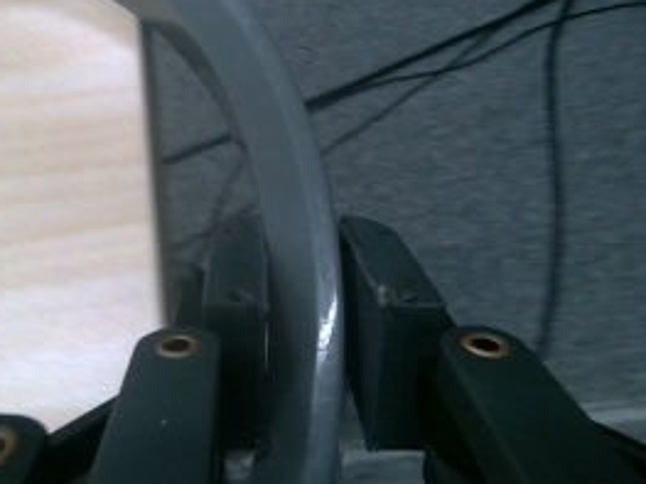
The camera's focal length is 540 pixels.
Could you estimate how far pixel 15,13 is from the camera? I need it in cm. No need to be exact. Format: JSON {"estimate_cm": 13}
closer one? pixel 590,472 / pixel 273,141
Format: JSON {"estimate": "pixel 590,472"}
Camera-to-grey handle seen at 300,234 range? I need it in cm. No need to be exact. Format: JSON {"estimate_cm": 9}
